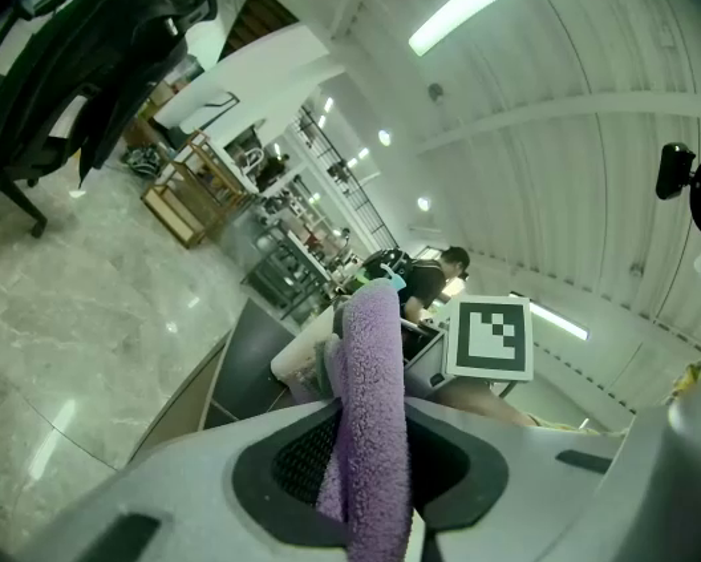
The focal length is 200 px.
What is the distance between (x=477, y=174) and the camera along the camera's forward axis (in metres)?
2.095

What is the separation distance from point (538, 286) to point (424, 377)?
3.244m

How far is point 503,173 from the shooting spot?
68.85 inches

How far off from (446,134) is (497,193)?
0.910m

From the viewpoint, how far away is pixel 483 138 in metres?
1.660

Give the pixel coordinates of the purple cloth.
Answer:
[373,399]

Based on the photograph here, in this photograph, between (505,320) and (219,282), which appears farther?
(219,282)

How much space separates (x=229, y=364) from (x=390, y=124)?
3143 mm

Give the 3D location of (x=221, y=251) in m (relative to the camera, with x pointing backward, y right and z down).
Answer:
(-2.193, -1.537, -0.369)

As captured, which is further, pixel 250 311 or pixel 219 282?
pixel 219 282

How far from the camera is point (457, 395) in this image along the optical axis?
133 millimetres

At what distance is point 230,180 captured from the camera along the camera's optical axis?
1668 millimetres

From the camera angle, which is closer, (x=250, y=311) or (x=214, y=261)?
(x=250, y=311)

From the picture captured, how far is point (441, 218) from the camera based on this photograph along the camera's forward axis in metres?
3.135

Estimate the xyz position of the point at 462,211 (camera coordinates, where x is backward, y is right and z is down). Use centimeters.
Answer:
(-281.4, 171.6, -110.1)

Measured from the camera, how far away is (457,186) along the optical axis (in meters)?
2.551

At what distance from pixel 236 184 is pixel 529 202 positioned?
3024mm

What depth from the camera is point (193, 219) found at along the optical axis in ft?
5.543
